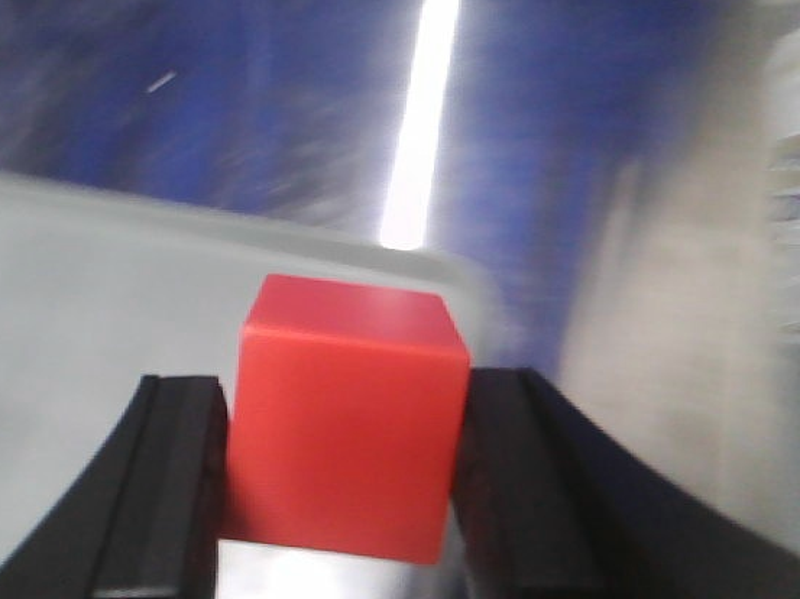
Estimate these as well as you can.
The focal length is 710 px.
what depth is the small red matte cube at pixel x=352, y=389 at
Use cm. 9.7 centimetres
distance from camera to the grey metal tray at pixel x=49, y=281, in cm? 36.1 centimetres
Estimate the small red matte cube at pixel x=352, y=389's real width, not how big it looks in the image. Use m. 0.031 metres
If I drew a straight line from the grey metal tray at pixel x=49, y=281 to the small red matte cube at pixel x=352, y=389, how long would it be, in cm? 30.1 centimetres
